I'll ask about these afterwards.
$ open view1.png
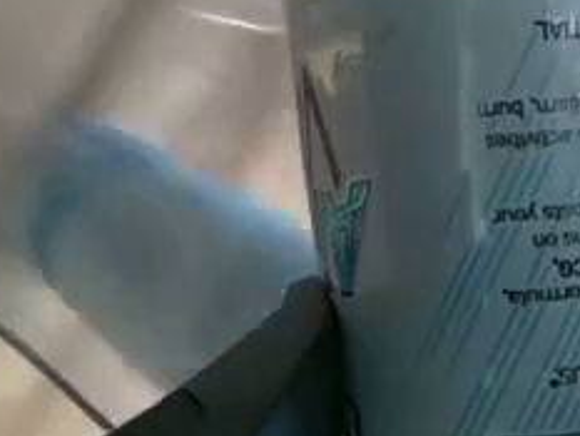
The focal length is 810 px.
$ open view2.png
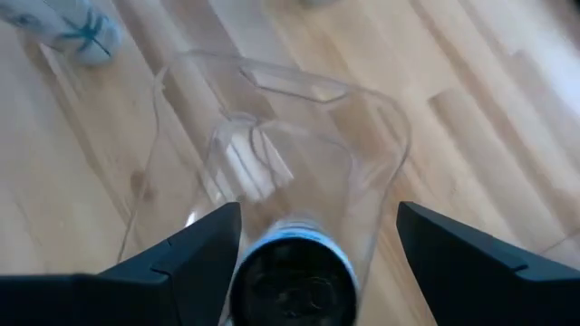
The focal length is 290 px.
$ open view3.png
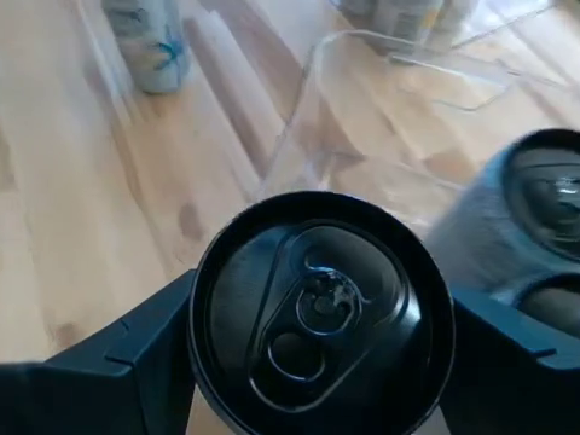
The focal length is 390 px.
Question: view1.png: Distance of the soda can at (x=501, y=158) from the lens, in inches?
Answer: 3.2

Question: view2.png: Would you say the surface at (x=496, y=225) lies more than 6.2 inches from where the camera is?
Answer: Yes.

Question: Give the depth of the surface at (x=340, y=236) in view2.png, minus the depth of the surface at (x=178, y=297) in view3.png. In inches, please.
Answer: 7.8

